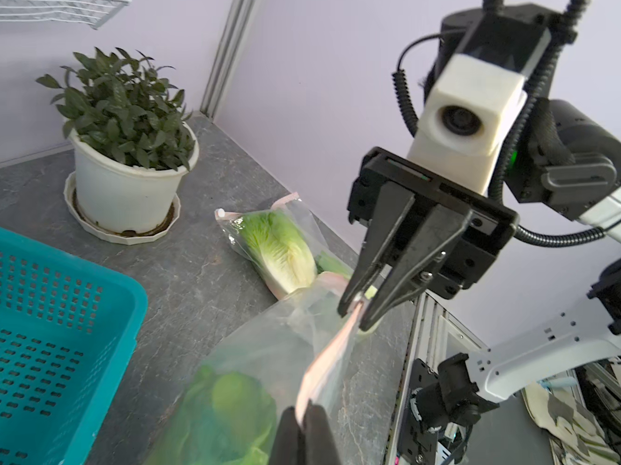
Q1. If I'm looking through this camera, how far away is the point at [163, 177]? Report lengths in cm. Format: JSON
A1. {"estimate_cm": 41.2}

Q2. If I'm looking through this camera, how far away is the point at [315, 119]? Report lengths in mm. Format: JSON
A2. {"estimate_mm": 748}

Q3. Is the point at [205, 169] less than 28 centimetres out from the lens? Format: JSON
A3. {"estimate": false}

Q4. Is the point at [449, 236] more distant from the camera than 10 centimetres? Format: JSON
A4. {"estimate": true}

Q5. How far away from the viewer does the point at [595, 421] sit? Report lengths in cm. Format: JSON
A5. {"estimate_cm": 89.2}

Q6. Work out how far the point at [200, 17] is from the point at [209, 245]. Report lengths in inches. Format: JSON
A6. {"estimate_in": 17.2}

